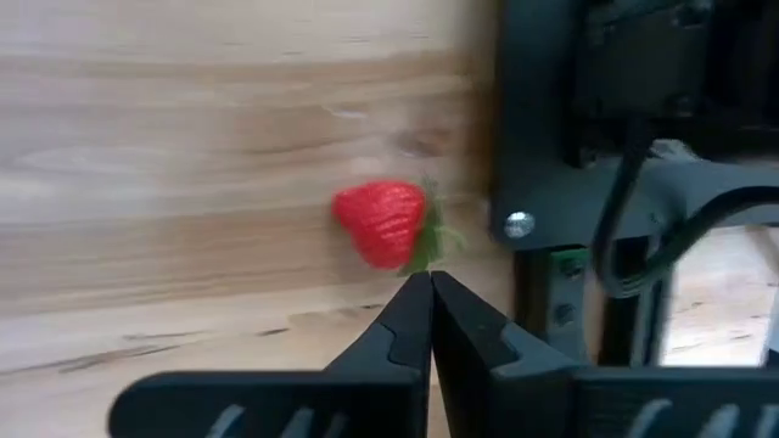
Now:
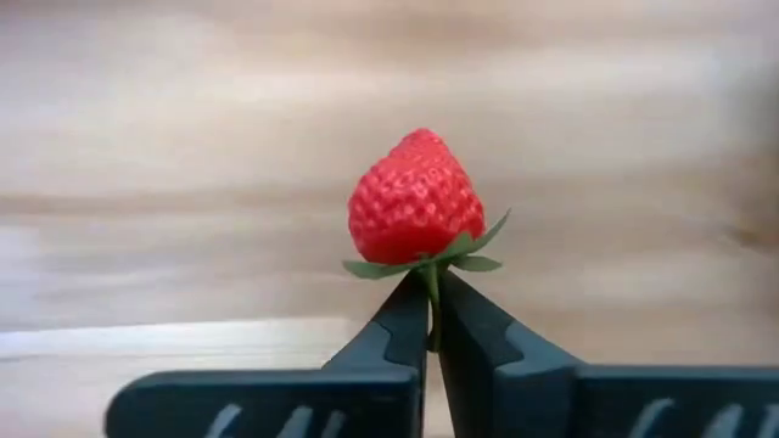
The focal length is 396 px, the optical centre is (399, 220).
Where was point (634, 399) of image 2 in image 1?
on the gripper
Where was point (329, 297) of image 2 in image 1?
out of view
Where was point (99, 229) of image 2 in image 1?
out of view
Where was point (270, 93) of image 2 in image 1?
out of view
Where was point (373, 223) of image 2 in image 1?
moved
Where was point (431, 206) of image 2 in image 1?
moved
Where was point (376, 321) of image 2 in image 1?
on the gripper
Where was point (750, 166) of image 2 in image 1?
[433, 70]
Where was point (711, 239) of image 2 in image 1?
[389, 145]
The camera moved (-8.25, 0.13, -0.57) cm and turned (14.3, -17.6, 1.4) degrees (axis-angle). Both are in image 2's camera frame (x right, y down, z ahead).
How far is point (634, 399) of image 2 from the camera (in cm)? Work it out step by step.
Match in image 1: it moves with the camera, so can't triangulate
Estimated depth ~ 3.5 cm
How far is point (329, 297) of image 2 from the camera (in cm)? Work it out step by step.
Match in image 1: out of view, so can't triangulate
Estimated depth ~ 16.1 cm
